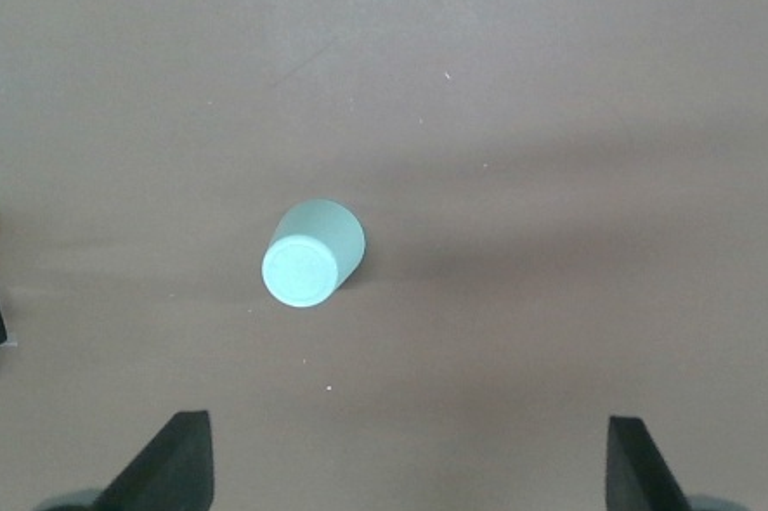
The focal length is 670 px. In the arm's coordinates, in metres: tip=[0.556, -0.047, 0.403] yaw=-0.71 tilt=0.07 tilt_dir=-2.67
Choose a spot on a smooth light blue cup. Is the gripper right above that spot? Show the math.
Smooth light blue cup: pixel (314, 250)
Where the gripper would land: (454, 173)
Gap right in the image ≈ -0.101 m
Gap up in the image ≈ -0.042 m
Image right, in the arm's axes = (cos(yaw), sin(yaw)) = (cos(-0.71), sin(-0.71)) = (0.758, -0.652)
Image up, in the arm's axes = (-sin(yaw), cos(yaw)) = (0.652, 0.758)
Move = gap right * image right + gap up * image up = -0.101 * (0.758, -0.652) + (-0.042) * (0.652, 0.758) = (-0.104, 0.034) m
Goal = tip + move = (0.556, -0.047) + (-0.104, 0.034) = (0.452, -0.013) m
Distance to move = sqrt((-0.104)^2 + 0.034^2) = 0.109 m
Lined up (within 0.02 m)? 0.109 >= 0.02, so no
